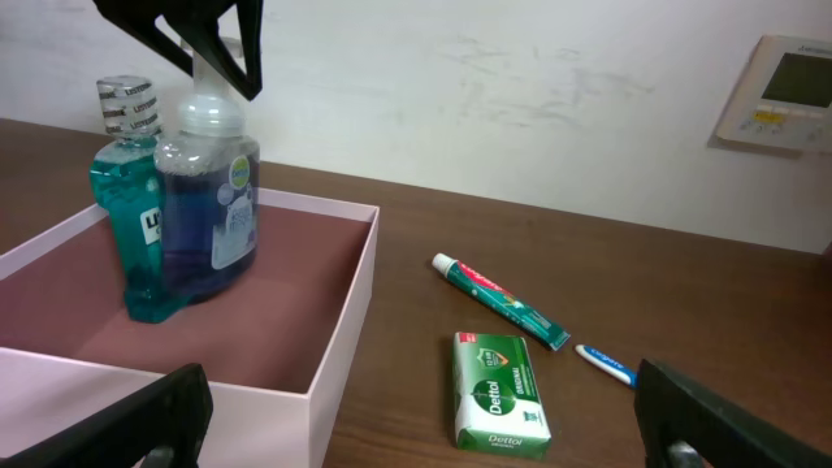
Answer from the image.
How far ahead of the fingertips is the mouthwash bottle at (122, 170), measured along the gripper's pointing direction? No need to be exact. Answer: ~18 centimeters
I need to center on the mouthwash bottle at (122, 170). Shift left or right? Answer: left
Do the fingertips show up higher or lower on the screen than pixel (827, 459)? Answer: higher
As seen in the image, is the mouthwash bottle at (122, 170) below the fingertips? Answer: no
